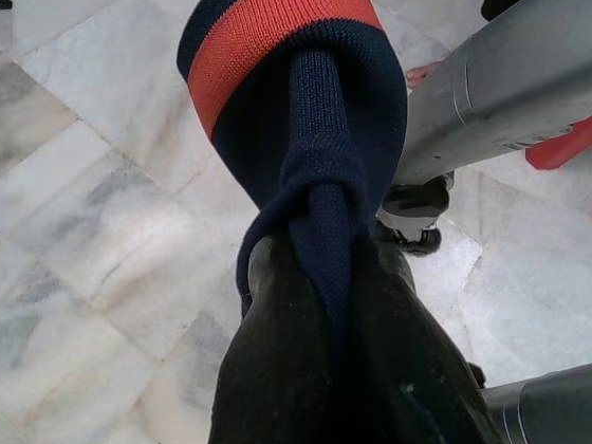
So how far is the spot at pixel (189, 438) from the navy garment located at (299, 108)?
33.2 inches
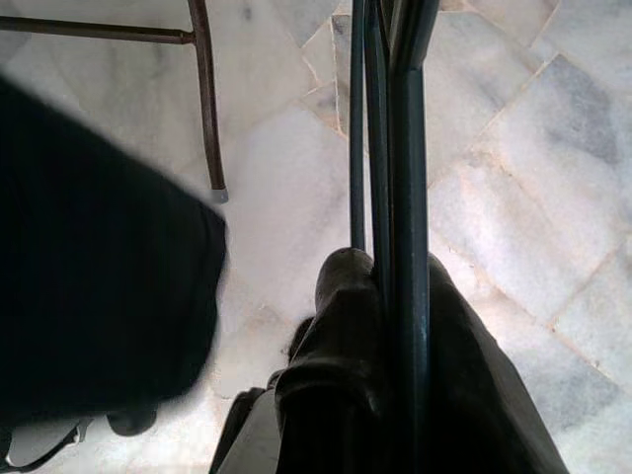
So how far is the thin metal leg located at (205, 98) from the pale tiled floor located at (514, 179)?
19.2 inches
